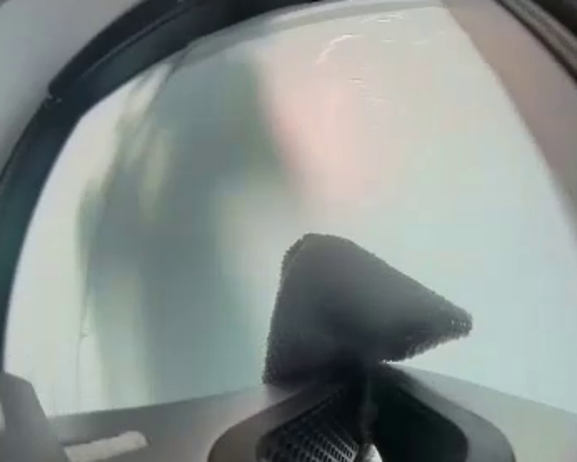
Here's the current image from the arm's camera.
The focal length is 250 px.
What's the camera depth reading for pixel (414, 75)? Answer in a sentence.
I'd estimate 6.7 inches.
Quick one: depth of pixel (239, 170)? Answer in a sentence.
It's 7.7 inches away.
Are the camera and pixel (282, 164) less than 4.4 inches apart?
No.
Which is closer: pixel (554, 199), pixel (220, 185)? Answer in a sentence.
I'd say pixel (554, 199).
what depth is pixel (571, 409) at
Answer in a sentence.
The camera is 1.9 inches from pixel (571, 409).
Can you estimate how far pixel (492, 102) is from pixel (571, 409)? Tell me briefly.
7.8 inches or so.
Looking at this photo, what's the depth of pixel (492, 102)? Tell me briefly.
5.1 inches from the camera.
